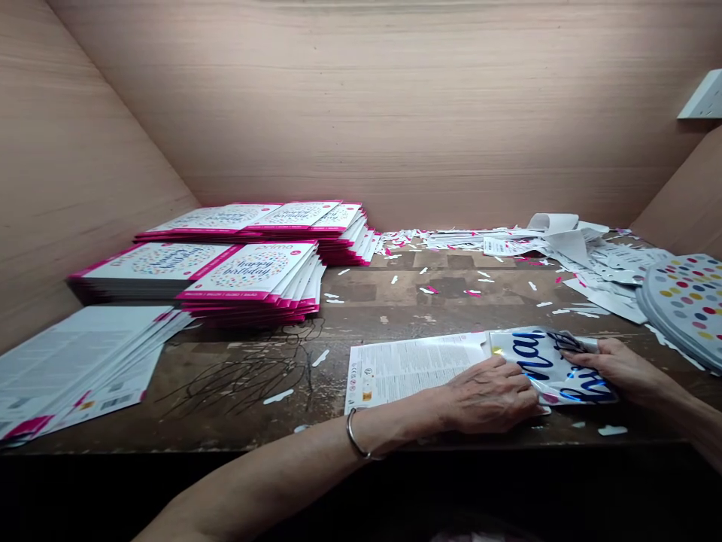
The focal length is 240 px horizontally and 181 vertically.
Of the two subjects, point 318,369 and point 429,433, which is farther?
point 318,369

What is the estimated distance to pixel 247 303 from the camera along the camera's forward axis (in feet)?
1.279

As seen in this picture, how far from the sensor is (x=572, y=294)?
14.38 inches

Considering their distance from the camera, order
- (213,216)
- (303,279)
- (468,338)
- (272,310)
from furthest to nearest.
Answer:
(213,216) > (303,279) > (272,310) > (468,338)

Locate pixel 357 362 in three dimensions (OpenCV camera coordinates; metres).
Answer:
(-0.002, 0.164, 0.331)

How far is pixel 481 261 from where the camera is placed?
500mm

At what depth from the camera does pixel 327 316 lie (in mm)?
428

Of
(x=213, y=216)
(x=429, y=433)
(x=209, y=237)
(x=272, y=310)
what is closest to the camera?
(x=429, y=433)

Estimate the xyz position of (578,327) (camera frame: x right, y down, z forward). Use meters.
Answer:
(0.342, 0.121, 0.307)

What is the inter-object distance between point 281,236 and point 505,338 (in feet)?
1.530

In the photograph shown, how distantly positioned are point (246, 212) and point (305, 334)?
395 millimetres

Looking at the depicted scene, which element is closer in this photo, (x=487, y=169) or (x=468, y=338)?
(x=468, y=338)

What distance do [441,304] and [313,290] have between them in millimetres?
229

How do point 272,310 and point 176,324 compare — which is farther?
point 176,324

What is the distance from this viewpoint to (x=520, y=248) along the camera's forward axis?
515 millimetres

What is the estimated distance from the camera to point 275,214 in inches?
22.47

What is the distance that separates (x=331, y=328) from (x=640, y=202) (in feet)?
2.831

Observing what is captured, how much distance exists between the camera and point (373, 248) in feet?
1.990

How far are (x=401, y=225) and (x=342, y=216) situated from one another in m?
0.202

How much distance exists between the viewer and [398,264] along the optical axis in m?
0.535

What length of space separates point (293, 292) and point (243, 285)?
68mm

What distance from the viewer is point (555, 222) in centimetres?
48.1

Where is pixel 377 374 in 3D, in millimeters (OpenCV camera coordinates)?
(23, 178, 311)
